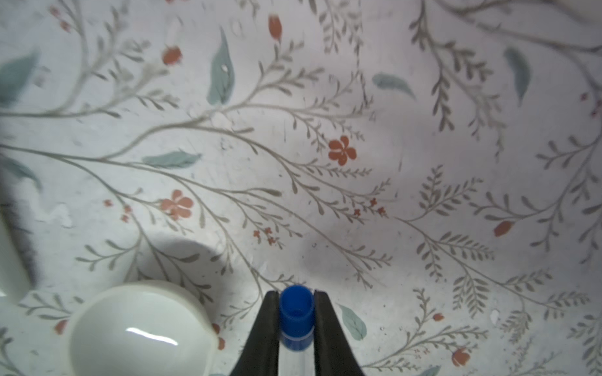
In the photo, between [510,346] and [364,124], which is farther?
[510,346]

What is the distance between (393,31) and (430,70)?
2.6cm

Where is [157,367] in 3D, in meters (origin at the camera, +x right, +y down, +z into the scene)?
(-0.081, 0.094, 0.124)

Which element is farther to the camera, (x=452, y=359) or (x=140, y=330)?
(x=452, y=359)

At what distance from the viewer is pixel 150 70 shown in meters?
0.10

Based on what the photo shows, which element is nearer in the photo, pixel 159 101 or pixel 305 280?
pixel 159 101

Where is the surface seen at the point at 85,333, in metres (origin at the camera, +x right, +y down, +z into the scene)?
(-0.097, 0.061, 0.098)

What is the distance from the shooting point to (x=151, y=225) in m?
0.11

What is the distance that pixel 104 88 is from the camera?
0.10 metres

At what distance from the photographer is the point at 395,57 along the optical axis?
0.10 meters

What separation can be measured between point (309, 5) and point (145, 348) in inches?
7.31

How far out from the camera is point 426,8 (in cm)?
10.1

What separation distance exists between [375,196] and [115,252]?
139 millimetres

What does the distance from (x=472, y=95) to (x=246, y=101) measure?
11.4cm

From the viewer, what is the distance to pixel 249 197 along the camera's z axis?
11.3 cm

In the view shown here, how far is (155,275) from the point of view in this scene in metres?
0.12

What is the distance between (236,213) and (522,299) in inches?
6.95

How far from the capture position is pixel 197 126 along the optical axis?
0.342 ft

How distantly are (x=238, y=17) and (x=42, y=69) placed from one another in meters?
0.09

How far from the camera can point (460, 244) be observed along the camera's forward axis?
12.6cm

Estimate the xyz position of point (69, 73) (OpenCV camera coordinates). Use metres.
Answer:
(-0.106, -0.049, 0.096)
